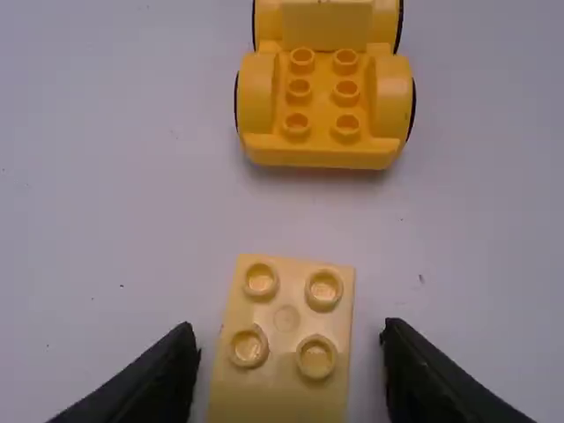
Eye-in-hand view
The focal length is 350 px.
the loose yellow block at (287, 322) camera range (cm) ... 8.4
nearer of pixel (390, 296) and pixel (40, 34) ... pixel (390, 296)
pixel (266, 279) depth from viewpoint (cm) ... 9.0
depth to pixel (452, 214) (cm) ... 11.9
